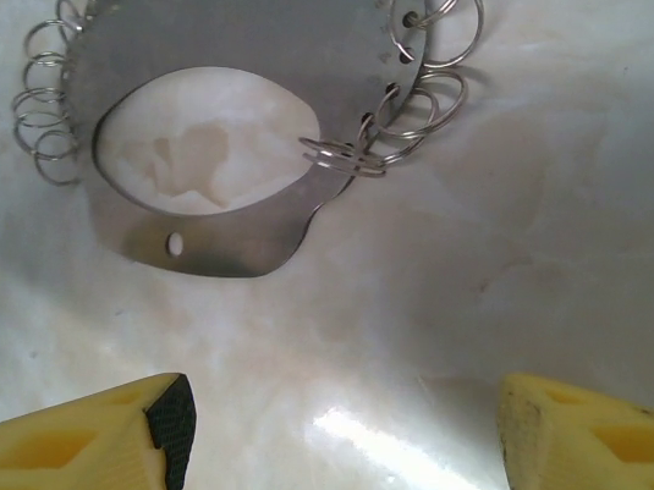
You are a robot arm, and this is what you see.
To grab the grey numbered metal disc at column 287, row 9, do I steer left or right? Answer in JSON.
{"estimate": "left"}
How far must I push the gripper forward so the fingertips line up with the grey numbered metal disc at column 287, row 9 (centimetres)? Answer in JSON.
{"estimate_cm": 9.1}
